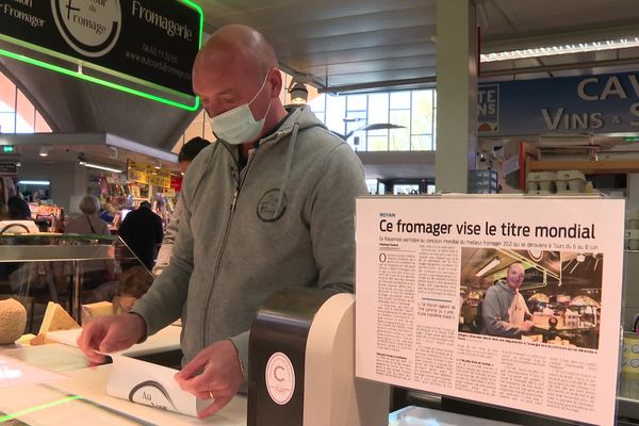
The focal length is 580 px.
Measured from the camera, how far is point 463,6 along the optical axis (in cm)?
453

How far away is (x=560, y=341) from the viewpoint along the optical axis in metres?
0.64

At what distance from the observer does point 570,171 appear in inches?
133

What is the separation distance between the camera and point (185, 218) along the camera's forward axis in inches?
61.6

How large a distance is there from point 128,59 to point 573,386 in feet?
11.0

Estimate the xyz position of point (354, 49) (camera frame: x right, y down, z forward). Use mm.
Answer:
(396, -1872, 6605)

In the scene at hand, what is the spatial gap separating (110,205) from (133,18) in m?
8.41

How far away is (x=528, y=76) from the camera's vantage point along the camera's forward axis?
8.26 m

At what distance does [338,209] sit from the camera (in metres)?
1.26

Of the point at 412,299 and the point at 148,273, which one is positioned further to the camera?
the point at 148,273

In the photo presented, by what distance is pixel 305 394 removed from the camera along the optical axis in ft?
2.52

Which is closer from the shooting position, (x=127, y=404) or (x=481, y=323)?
(x=481, y=323)

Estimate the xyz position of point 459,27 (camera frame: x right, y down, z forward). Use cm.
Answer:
(110, -146, 453)

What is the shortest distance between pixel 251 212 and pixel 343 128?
17990mm

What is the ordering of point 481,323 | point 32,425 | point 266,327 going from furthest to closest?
point 32,425 > point 266,327 > point 481,323

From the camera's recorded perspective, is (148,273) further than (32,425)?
Yes

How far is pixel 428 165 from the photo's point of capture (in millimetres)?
15242

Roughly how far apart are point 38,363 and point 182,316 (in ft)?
1.19

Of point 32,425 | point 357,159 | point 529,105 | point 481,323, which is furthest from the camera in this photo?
point 529,105

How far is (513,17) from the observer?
5.74m

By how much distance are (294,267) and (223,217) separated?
0.22m

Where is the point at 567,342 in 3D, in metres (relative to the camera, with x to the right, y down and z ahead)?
(0.27, 0.14, 0.64)

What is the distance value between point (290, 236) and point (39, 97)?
24.3 feet
